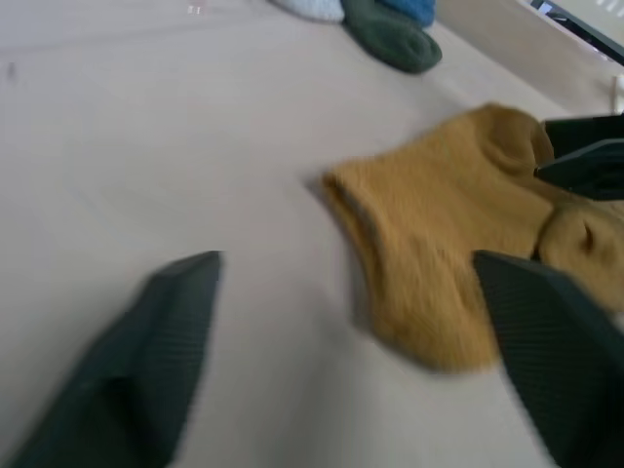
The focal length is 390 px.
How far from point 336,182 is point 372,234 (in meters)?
0.027

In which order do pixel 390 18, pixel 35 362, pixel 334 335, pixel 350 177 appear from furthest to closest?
1. pixel 390 18
2. pixel 350 177
3. pixel 334 335
4. pixel 35 362

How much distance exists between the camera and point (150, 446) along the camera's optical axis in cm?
6.3

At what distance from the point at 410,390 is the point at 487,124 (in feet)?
0.539

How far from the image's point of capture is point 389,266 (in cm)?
13.3

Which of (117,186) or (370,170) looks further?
(370,170)

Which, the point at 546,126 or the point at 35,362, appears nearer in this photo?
the point at 35,362

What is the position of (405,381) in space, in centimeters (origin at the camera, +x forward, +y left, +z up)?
(11.5, -2.8, -4.4)

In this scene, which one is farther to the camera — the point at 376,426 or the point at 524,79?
the point at 524,79

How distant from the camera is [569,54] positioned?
45.4 centimetres

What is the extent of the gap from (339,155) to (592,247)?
0.418 ft

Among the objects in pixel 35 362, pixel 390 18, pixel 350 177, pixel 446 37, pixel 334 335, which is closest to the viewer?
pixel 35 362

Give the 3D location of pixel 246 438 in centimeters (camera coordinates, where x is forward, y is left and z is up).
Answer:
(8.9, 1.5, -4.7)

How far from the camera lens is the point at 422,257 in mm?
140

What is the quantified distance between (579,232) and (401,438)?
5.59 inches

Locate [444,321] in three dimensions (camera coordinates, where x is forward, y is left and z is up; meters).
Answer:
(0.126, -0.044, -0.028)

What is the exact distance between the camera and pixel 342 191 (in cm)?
15.3

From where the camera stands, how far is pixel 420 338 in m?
0.123

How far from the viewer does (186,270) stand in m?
0.080

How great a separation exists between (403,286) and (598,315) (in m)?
0.067

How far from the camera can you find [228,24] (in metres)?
0.215

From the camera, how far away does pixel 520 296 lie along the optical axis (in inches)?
3.21
